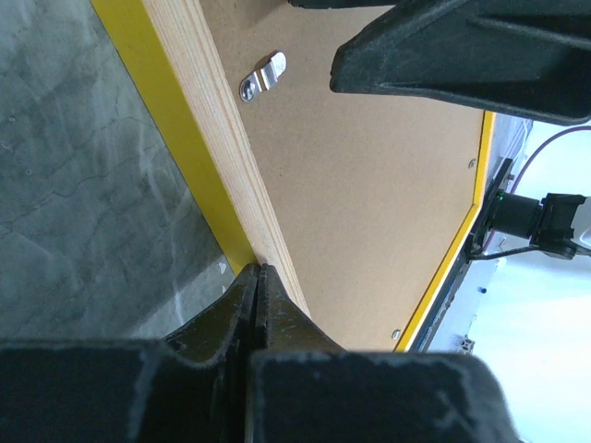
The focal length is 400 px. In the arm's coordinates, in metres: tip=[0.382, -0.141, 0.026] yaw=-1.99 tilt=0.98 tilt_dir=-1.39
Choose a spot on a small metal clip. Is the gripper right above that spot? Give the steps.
Small metal clip: pixel (259, 82)
Spot straight below the gripper: (225, 256)
Gap right in the picture ≈ 0.013 m
Gap up in the picture ≈ 0.066 m
Picture right, in the arm's axes = (cos(yaw), sin(yaw)) = (cos(-1.99), sin(-1.99)) = (-0.407, -0.913)
Picture up, in the arm's axes = (-sin(yaw), cos(yaw)) = (0.913, -0.407)
Move = gap right * picture right + gap up * picture up = 0.013 * (-0.407, -0.913) + 0.066 * (0.913, -0.407) = (0.055, -0.039) m
Goal = tip + move = (0.382, -0.141) + (0.055, -0.039) = (0.437, -0.180) m
Length of the move = sqrt(0.055^2 + (-0.039)^2) = 0.067 m
Lined up (within 0.02 m)? 0.067 >= 0.02, so no
